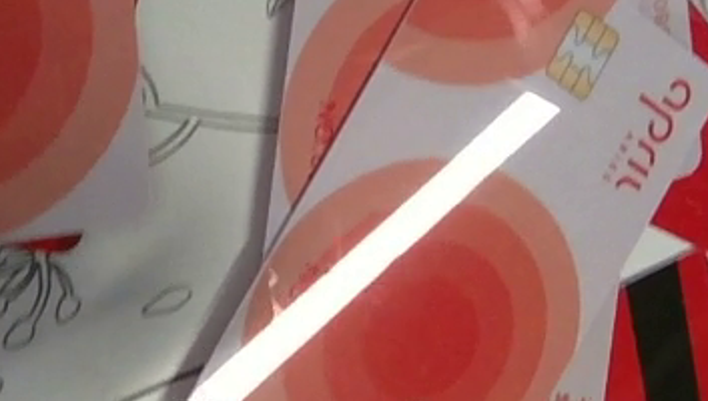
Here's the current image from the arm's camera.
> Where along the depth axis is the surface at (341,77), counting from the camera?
11.7 centimetres
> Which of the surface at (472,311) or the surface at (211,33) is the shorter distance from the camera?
the surface at (211,33)
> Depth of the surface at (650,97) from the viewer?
13.7 centimetres
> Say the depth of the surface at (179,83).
10.9 centimetres
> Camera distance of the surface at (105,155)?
10.7 centimetres
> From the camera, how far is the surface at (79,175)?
10.6 centimetres
